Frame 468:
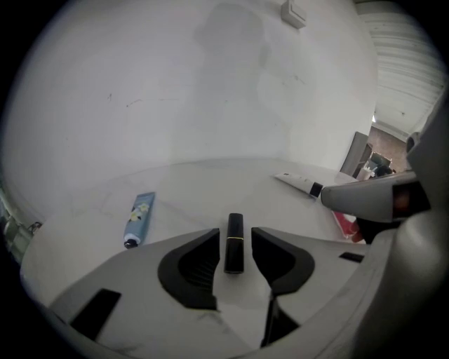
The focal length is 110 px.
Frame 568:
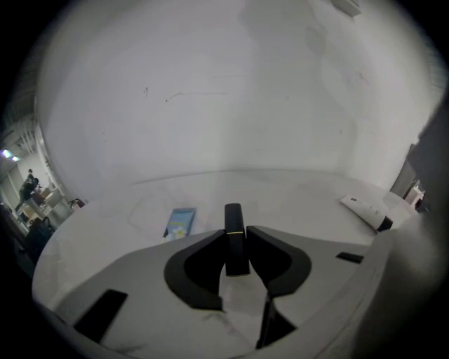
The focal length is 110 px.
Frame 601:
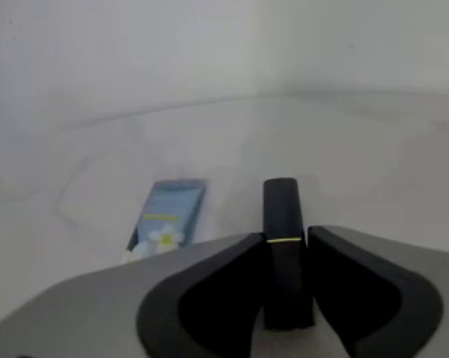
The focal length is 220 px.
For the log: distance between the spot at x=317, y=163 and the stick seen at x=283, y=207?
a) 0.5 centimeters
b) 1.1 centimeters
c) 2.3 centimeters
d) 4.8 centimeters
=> d) 4.8 centimeters
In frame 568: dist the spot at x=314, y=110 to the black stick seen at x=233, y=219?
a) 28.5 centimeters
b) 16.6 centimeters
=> a) 28.5 centimeters
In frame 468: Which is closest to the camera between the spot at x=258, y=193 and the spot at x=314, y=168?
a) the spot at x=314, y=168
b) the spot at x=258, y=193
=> b) the spot at x=258, y=193
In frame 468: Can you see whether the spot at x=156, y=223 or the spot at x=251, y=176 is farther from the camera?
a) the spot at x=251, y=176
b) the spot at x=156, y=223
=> a) the spot at x=251, y=176
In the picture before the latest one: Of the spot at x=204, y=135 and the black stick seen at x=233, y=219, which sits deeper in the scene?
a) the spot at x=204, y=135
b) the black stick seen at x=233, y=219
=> a) the spot at x=204, y=135
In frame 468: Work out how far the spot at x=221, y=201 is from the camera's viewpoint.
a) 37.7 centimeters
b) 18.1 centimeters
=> b) 18.1 centimeters
